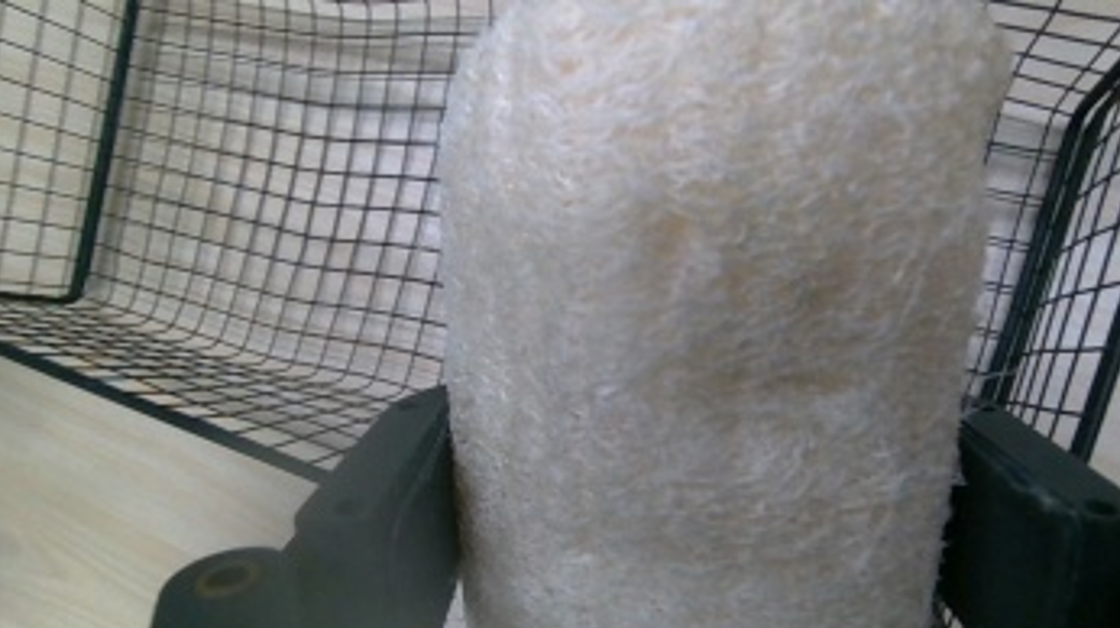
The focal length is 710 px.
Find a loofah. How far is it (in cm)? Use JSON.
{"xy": [716, 370], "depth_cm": 6.3}
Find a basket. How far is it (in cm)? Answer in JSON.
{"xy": [182, 244], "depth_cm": 29.5}
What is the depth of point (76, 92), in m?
0.315
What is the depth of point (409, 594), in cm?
7.3
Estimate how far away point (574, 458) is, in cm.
6.9
